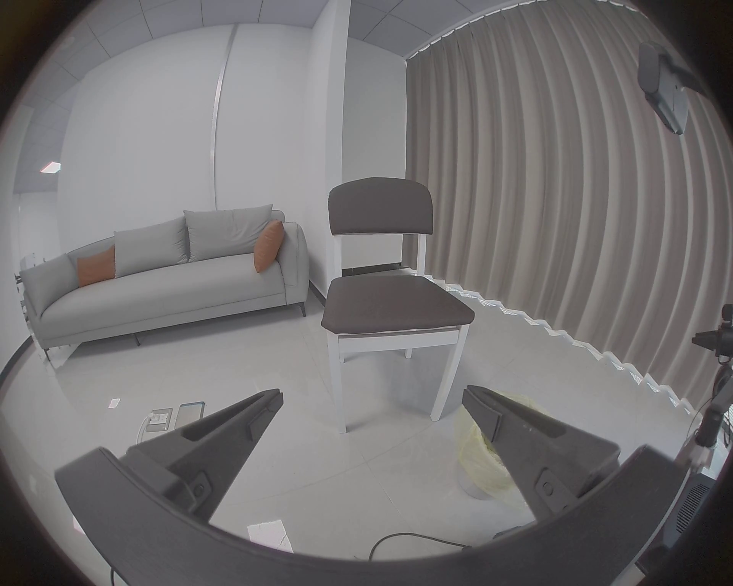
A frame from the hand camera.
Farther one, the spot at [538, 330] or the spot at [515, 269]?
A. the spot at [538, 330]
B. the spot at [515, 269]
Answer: B. the spot at [515, 269]
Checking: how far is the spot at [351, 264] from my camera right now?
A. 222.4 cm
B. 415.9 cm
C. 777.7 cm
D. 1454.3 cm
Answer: A. 222.4 cm
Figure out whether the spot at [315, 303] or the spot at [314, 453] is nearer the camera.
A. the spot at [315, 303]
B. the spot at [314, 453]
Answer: B. the spot at [314, 453]
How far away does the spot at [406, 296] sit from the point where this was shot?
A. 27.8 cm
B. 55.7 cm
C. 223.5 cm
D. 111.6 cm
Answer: B. 55.7 cm
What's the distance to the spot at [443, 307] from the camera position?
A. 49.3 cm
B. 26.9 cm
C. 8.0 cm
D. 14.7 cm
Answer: A. 49.3 cm
